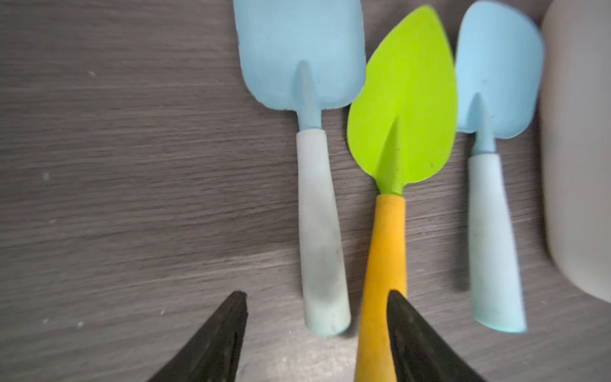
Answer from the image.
**Which horizontal side of the yellow handle does the robot's hand occupy in the photo?
1) right
2) left**
2

**Determine whether the yellow handle is down or up from the blue shovel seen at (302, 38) in the image.
1) up
2) down**
2

